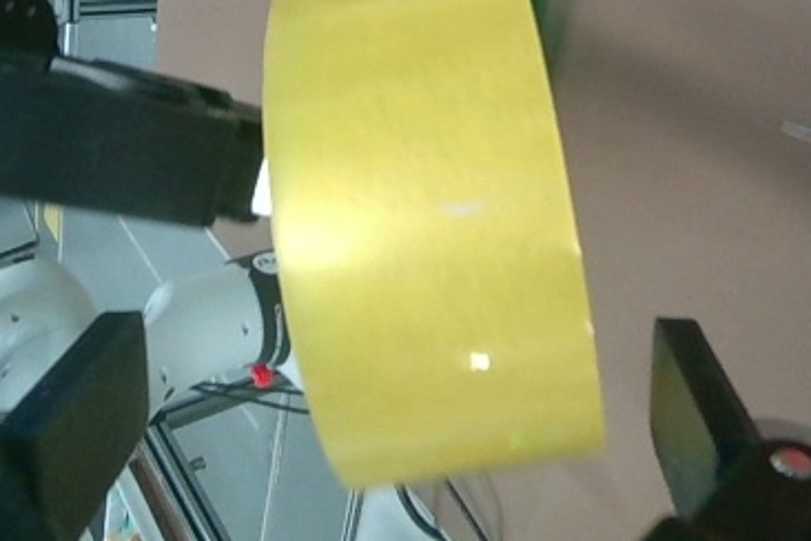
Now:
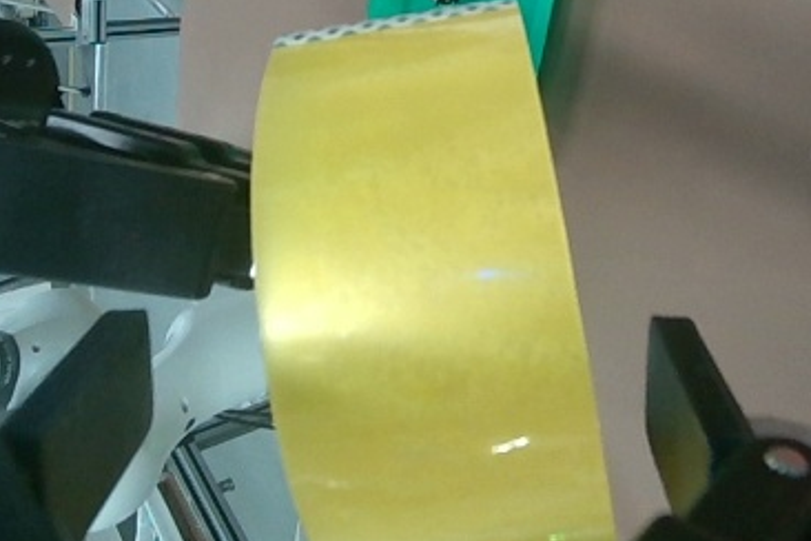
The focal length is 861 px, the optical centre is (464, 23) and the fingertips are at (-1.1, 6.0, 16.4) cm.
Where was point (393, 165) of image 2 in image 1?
[398, 82]
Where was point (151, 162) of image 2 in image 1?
[155, 101]
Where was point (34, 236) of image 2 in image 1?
[45, 166]
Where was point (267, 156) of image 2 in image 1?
[277, 77]
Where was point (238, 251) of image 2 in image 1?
[238, 185]
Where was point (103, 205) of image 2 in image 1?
[111, 138]
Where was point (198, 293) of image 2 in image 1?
[203, 222]
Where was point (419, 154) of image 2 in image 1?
[423, 72]
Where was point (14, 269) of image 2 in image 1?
[25, 194]
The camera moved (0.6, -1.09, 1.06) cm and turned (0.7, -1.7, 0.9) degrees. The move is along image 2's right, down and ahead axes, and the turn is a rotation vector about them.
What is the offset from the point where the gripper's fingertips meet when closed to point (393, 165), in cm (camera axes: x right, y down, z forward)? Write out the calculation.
Same point in image 1: (398, 82)
Lens distortion: small
With the camera's turn undone = (398, 82) rotated by (-0.7, 1.7, -0.9) degrees = (425, 93)
Parallax in y = 93 - 165 = -72 px
Pixels from centre = 93 - 23 = 70 px
Depth = (focal length * move down - pixels from centre * move ahead) / parallax = (861 * (-1.09) - 70 * 1.06) / (-72) = (-938.49 - 74.2) / (-72) = -1012.69 / (-72) = 14.1 cm
Right of the camera = (x - centre x) * depth / focal length = (393 - 464) * 14.1 / 861 = -1.2 cm
Down from the camera = (y - centre y) * depth / focal length = (165 - 23) * 14.1 / 861 = 2.3 cm
From the fingertips = (right, down, depth) - fingertips = (-1.2, 2.3, 14.1) - (-1.1, 6.0, 16.4) = (-0.1, -3.7, -2.3) cm
Would the fingertips close on that exact spot? no
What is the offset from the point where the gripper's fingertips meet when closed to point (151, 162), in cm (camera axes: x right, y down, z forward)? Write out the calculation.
Same point in image 1: (155, 101)
Lens distortion: small
With the camera's turn undone = (155, 101) rotated by (-0.7, 1.7, -0.9) degrees = (185, 115)
Parallax in y = 115 - 162 = -47 px
Pixels from centre = 115 - 23 = 92 px
Depth = (focal length * move down - pixels from centre * move ahead) / parallax = (861 * (-1.09) - 92 * 1.06) / (-47) = (-938.49 - 97.52) / (-47) = -1036.01 / (-47) = 22.0 cm
Right of the camera = (x - centre x) * depth / focal length = (151 - 464) * 22.0 / 861 = -8.0 cm
Down from the camera = (y - centre y) * depth / focal length = (162 - 23) * 22.0 / 861 = 3.6 cm
From the fingertips = (right, down, depth) - fingertips = (-8.0, 3.6, 22.0) - (-1.1, 6.0, 16.4) = (-6.9, -2.4, 5.6) cm
Would the fingertips close on that exact spot? no
